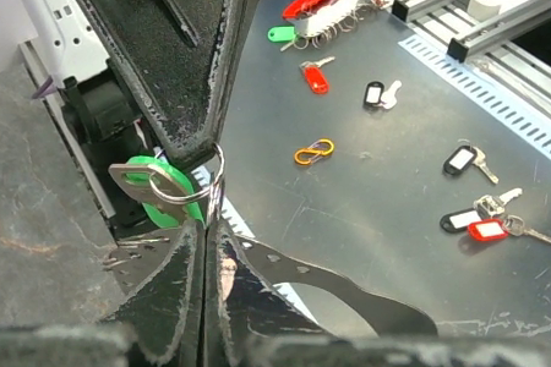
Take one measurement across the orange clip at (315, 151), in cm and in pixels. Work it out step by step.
Physical size ≈ 5.3 cm
Edge pixels: (295, 162), (332, 143)
Size in pixels = √((332 - 295)² + (162 - 143)²) = 42 px
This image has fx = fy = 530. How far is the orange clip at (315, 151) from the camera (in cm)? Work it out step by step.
Distance = focal length · physical size / size in pixels = 530 · 5.3 / 42 = 66.9 cm
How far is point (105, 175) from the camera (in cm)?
62.4
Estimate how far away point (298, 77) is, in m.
0.722
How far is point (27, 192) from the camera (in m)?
0.644
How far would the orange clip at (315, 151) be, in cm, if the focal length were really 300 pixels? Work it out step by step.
Distance = focal length · physical size / size in pixels = 300 · 5.3 / 42 = 37.9 cm
